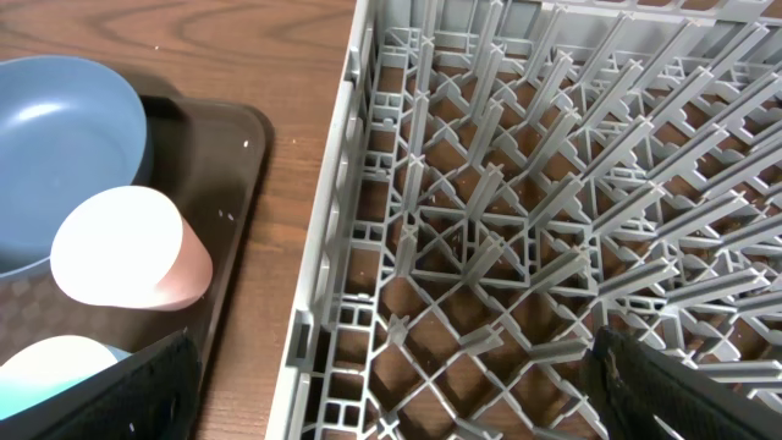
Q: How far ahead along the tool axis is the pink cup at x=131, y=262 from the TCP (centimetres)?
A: 13.0
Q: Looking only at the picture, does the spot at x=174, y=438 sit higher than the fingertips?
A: no
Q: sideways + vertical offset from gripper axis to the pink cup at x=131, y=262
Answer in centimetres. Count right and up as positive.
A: [-15.4, -5.0]
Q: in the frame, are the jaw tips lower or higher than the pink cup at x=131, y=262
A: lower
